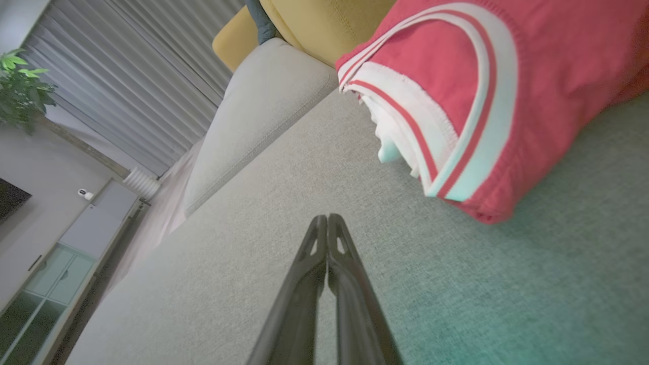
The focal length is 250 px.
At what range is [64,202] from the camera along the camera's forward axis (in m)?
2.405

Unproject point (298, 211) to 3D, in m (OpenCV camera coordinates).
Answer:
(-0.022, 0.007, 0.215)

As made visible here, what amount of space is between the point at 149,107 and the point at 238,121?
3416mm

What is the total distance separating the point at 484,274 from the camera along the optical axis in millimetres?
114

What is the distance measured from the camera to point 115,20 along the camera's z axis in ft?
8.666

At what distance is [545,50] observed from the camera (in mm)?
106

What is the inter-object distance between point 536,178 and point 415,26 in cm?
11.6

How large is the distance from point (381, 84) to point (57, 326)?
255.2 centimetres

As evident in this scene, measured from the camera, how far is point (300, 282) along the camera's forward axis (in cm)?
7.1

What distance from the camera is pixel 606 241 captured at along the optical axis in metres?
0.095

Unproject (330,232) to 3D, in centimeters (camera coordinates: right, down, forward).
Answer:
(0.2, 1.1, 8.8)

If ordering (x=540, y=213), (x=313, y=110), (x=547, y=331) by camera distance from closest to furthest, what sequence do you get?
(x=547, y=331), (x=540, y=213), (x=313, y=110)

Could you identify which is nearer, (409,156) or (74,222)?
(409,156)

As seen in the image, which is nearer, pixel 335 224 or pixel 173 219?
pixel 335 224

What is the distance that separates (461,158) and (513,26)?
0.072 metres

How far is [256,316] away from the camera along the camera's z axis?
17.8cm

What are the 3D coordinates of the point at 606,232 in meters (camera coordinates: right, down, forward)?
(0.114, 0.012, 0.096)

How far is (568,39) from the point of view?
10.3cm

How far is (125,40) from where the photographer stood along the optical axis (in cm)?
276.8

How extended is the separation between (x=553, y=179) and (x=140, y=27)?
12.980 ft

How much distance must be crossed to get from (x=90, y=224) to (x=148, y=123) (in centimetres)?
173.4

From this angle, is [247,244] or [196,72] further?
[196,72]

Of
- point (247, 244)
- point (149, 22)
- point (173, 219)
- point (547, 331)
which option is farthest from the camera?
point (149, 22)
